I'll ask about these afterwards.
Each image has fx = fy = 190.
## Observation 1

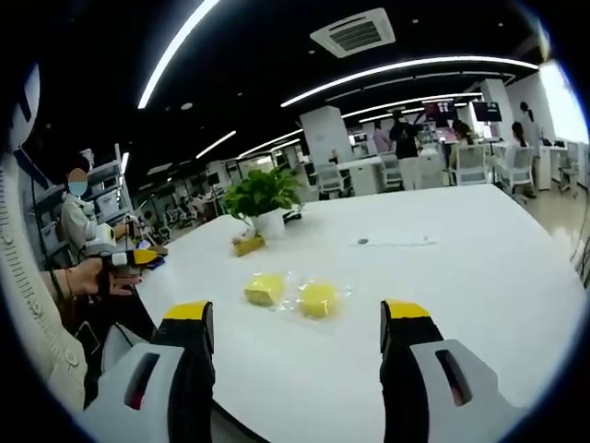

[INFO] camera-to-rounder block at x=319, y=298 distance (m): 0.371
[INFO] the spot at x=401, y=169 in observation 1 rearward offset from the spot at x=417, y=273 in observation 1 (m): 2.152
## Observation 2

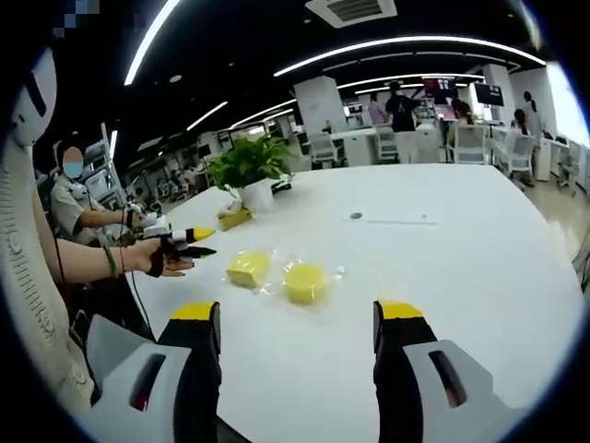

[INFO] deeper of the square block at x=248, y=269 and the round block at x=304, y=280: square block
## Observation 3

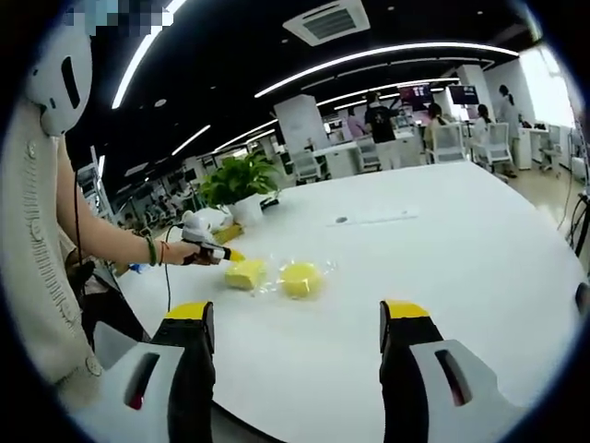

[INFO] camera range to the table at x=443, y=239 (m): 0.357
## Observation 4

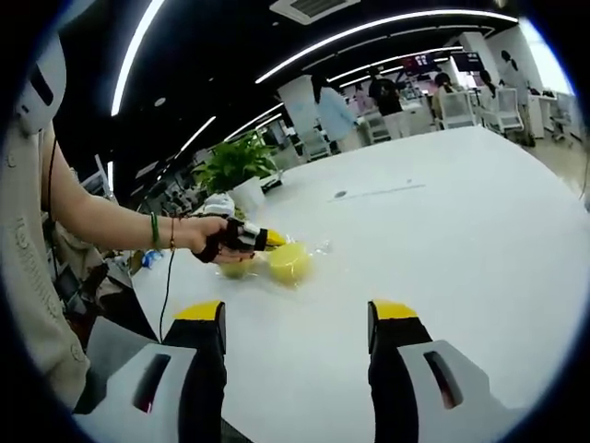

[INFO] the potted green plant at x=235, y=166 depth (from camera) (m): 0.758
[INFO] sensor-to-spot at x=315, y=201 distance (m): 0.622
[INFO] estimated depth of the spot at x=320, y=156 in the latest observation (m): 3.447
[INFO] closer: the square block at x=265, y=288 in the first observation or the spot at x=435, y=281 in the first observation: spot at x=435, y=281 in the first observation
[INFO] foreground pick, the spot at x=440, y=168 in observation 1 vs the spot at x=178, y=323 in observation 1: spot at x=178, y=323 in observation 1
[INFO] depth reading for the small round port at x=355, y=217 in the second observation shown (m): 0.572
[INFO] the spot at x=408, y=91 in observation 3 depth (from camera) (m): 2.307
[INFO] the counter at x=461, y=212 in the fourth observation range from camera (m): 0.267
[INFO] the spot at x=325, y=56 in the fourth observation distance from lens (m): 3.904
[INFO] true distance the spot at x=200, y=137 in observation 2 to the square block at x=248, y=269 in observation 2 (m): 5.819
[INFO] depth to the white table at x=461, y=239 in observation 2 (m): 0.333
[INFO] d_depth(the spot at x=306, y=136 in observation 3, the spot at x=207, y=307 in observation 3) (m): 5.100
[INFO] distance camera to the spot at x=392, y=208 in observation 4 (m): 0.392
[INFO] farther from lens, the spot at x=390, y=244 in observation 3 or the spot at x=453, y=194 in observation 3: spot at x=453, y=194 in observation 3
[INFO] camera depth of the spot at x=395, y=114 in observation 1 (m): 2.301
